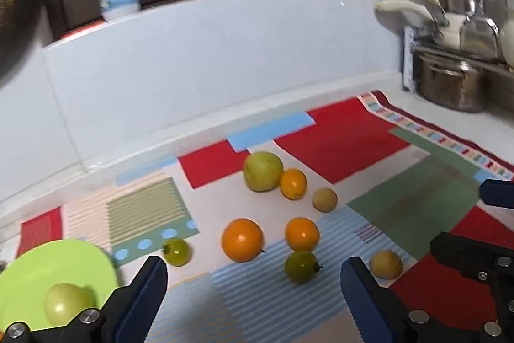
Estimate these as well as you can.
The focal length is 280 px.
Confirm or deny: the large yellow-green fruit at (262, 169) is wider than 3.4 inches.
No.

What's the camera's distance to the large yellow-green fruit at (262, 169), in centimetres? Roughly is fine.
33 centimetres.

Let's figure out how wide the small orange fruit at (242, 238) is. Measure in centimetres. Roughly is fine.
4 centimetres.

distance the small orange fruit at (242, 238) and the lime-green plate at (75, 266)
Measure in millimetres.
200 millimetres.

